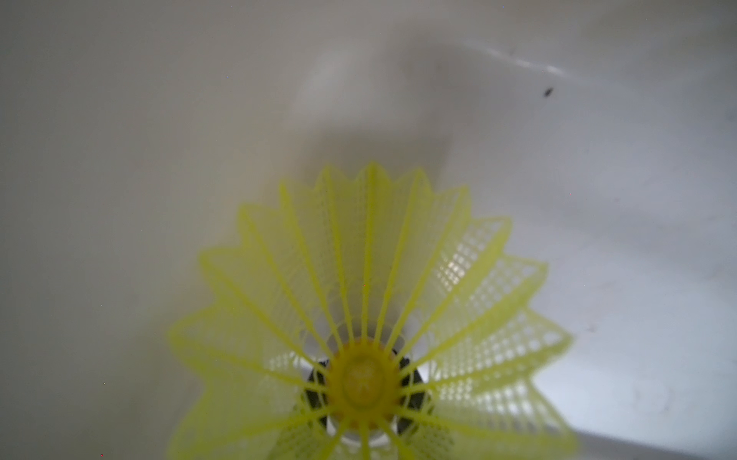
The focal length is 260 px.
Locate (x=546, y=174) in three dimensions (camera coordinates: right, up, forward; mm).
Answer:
(48, 13, 68)

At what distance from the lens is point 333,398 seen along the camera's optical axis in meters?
0.091

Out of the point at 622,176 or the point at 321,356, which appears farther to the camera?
the point at 321,356

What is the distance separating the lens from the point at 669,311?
0.082 meters

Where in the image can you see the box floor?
(160, 160)

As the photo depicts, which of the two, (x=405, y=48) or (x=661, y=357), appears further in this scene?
(x=661, y=357)

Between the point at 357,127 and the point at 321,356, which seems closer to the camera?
the point at 357,127

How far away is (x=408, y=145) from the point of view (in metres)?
0.068

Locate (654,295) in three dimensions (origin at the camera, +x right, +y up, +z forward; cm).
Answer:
(9.0, -2.0, 8.0)

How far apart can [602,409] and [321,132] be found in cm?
14.0

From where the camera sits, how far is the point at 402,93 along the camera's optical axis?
0.063m

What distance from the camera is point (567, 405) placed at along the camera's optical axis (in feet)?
0.329

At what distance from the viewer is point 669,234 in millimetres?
72

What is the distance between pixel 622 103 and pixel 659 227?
0.121ft

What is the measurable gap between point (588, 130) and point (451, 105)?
0.034m

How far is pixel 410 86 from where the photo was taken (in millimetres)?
62

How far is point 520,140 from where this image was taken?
0.214 feet

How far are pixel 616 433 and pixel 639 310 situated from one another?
59 mm
